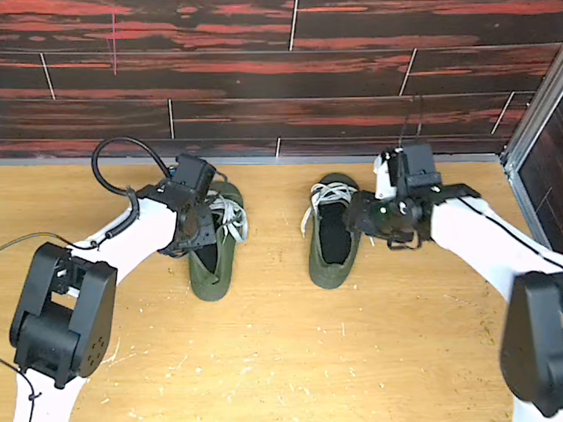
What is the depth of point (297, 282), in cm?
103.4
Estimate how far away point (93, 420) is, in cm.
89.0
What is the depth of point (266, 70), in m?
1.049
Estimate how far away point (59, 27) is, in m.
0.999
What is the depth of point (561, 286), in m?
0.563
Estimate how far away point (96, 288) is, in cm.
59.1
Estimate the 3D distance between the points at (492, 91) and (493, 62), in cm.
7.7
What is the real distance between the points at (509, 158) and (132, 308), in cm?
86.5
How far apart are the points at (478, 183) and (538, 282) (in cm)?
70.9
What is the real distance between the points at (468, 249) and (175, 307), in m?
0.515
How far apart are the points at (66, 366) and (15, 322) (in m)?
0.073
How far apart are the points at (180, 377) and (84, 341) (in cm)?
36.6
